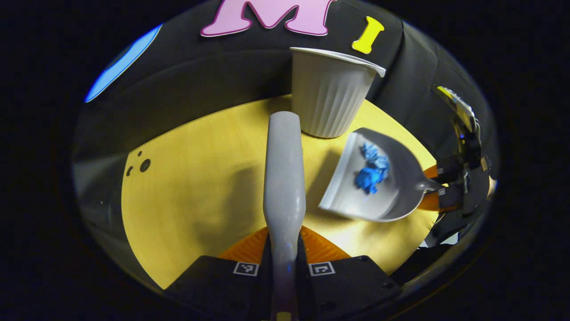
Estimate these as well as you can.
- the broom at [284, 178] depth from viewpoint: 11.5 centimeters
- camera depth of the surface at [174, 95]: 26.6 centimeters
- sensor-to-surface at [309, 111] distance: 30.0 centimeters
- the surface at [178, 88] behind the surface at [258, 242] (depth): 14.8 centimeters
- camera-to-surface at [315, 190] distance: 27.5 centimeters
